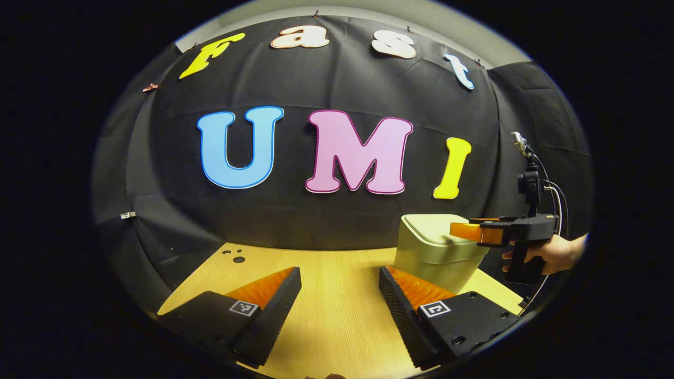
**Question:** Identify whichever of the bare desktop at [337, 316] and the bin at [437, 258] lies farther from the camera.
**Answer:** The bare desktop.

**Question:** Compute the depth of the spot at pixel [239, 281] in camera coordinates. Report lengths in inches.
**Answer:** 17 inches.

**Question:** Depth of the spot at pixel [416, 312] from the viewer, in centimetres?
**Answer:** 6 centimetres.

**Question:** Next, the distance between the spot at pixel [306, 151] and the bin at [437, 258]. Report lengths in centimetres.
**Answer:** 47 centimetres.

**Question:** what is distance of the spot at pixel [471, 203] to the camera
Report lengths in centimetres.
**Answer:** 66 centimetres.

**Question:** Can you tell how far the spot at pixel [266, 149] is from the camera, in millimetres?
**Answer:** 478 millimetres.

